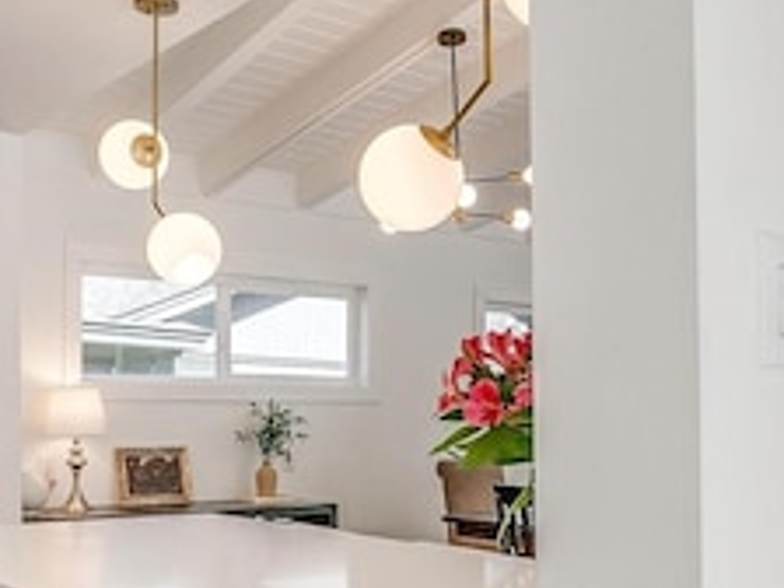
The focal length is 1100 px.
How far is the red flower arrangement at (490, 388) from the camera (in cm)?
147.0
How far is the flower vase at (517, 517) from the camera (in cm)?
178.4
